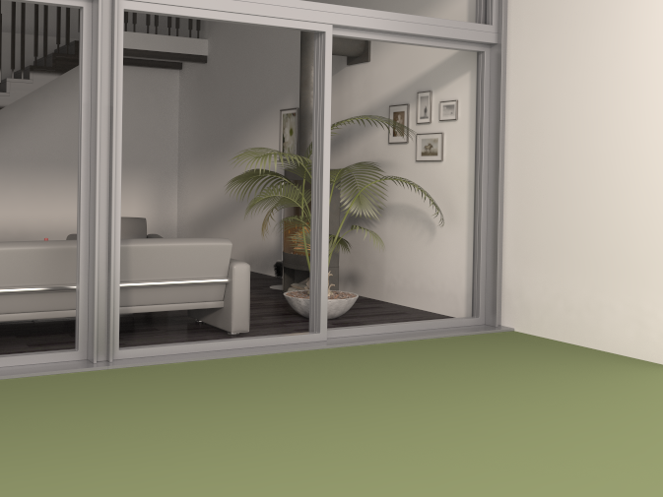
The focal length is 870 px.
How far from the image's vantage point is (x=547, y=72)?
6.47 m

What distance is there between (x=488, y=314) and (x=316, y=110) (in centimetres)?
218

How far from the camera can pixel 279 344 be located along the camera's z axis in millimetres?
5938

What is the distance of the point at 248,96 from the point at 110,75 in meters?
5.51

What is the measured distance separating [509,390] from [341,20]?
2.74 m

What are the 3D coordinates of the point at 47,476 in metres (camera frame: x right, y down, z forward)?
(-1.08, 0.87, 3.33)

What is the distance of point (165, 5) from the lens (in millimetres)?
5310

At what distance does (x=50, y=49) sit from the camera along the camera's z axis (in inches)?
451

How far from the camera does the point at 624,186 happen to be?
5.94m

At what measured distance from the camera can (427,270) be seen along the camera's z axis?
7.75 meters

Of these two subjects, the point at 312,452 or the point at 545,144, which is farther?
the point at 545,144

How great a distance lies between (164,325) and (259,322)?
29.9 inches

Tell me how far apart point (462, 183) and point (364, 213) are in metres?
1.14

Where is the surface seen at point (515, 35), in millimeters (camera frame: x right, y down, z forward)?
(1422, -1644, 6732)

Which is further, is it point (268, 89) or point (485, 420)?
point (268, 89)

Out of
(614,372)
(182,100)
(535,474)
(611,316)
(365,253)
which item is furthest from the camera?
(182,100)

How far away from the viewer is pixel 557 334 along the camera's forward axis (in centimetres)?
650

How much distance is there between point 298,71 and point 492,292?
386 cm

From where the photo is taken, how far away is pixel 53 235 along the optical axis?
11702 millimetres

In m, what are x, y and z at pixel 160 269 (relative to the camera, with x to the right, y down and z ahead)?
(-1.18, 0.14, 6.00)

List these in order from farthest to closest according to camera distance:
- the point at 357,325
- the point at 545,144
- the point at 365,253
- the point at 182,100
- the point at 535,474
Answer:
1. the point at 182,100
2. the point at 365,253
3. the point at 357,325
4. the point at 545,144
5. the point at 535,474

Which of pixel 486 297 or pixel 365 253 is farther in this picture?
pixel 365 253

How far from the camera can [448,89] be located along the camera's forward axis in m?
7.42
